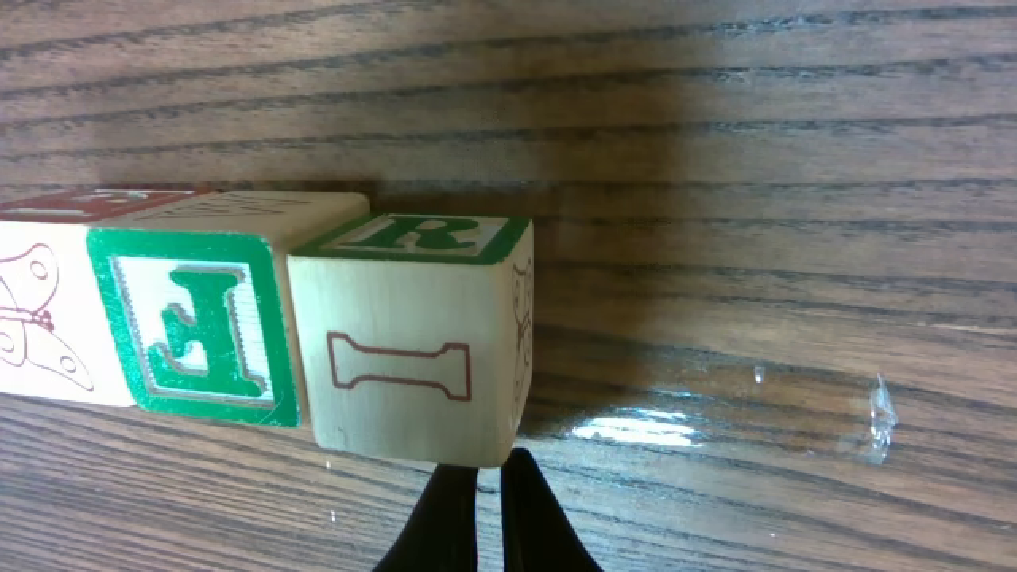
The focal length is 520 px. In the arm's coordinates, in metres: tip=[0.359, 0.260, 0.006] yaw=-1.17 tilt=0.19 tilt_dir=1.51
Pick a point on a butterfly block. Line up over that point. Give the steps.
Butterfly block: at (40, 340)
Going straight down, the gripper lands at: (512, 435)
Gap right in the image ≈ -0.071 m
Gap up in the image ≈ 0.029 m
Image right, in the arm's axes = (cos(yaw), sin(yaw)) = (cos(-1.17), sin(-1.17)) = (0.390, -0.921)
Image up, in the arm's axes = (-sin(yaw), cos(yaw)) = (0.921, 0.390)
Move = gap right × image right + gap up × image up = -0.071 × (0.390, -0.921) + 0.029 × (0.921, 0.390) = (-0.001, 0.077) m
New position = tip + move = (0.359, 0.260) + (-0.001, 0.077) = (0.358, 0.337) m
Distance to move = √((-0.001)² + 0.077²) = 0.077 m
Lined up to begin with (within 0.02 m)? 0.077 ≥ 0.02, so no
